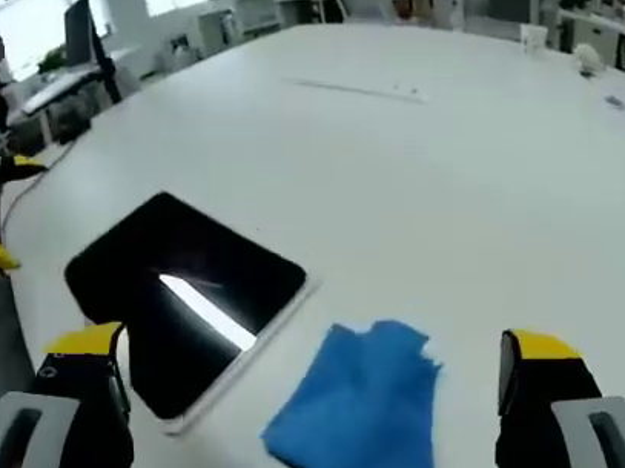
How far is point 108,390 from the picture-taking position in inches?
2.73

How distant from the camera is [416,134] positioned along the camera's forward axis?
15.07 inches

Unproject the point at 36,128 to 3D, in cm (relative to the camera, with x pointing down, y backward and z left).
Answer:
(-66.1, -156.3, 195.0)

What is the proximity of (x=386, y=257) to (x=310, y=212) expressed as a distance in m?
0.087

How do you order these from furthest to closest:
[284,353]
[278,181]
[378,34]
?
[378,34] → [278,181] → [284,353]

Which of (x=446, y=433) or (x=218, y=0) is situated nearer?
(x=446, y=433)

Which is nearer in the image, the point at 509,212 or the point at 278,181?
the point at 509,212

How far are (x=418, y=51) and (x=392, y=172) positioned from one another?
1.744 ft

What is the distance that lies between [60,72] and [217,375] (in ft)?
8.051

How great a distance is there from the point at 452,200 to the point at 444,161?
6.7cm

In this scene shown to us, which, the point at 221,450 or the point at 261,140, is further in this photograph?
the point at 261,140

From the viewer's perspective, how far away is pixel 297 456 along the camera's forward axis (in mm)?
138

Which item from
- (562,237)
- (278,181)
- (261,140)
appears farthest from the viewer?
(261,140)

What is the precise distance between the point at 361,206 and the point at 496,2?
67.43 inches

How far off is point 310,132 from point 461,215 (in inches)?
9.24

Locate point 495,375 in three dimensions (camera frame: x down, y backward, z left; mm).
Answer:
(95, -171, -117)

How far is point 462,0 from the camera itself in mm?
1265

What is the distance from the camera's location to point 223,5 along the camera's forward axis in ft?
12.964

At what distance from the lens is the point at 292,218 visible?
0.303 meters

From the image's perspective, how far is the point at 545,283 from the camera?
0.207 meters

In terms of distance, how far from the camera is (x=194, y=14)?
4218 mm

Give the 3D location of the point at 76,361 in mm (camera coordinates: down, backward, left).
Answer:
(44, -76, 73)

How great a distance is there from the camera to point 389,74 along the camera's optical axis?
0.558 meters
